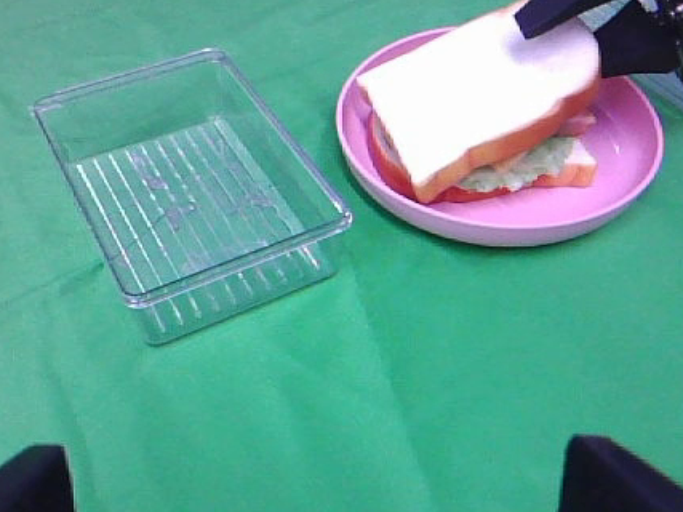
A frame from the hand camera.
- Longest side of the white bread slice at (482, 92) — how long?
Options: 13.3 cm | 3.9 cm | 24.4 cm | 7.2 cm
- 13.3 cm
